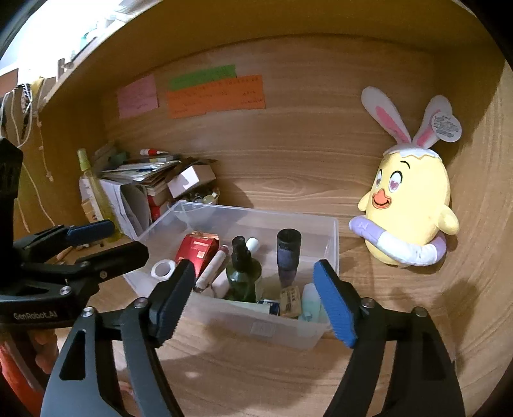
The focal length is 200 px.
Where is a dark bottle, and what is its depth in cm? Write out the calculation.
Pixel: (244, 269)
Edge pixels: (227, 266), (261, 272)
Size in pixels = √((261 − 227)² + (272 − 266)²) = 35 px
True size ≈ 3.9 cm
Distance = focal length × true size ÷ size in pixels = 200 × 3.9 ÷ 35 = 22.3 cm
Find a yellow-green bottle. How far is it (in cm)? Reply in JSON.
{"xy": [102, 201], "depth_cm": 33.3}
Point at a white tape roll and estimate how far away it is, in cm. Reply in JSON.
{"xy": [163, 269], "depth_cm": 26.0}
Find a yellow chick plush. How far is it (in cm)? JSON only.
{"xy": [405, 206], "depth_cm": 19.2}
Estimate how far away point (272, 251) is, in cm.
31.6
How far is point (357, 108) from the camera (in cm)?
26.6
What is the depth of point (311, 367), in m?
0.15
